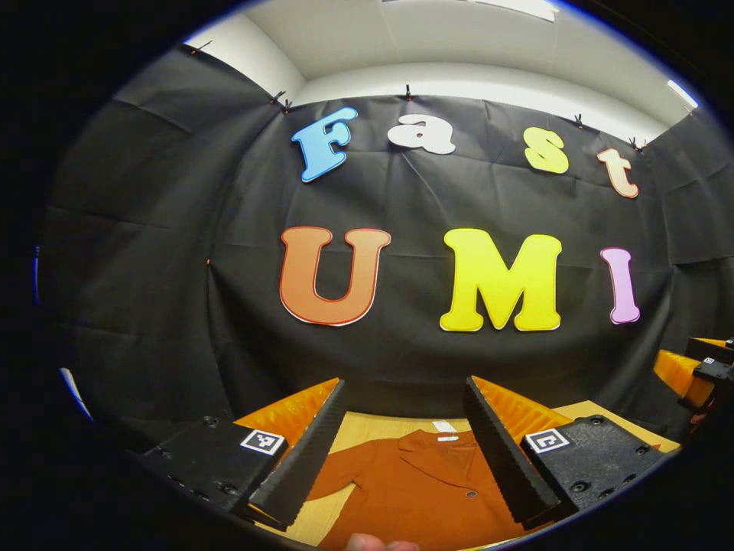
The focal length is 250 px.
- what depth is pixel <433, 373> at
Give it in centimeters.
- Estimated at 54.7 cm.
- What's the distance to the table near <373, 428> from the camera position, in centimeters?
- That's 53.1 cm.
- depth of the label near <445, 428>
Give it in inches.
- The label near <445, 428> sits about 20.1 in away.
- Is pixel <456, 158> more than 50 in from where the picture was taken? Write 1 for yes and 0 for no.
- 0
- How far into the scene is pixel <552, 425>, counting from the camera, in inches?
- About 2.4 in from the camera.
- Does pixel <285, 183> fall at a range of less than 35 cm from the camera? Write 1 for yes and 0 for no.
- 0
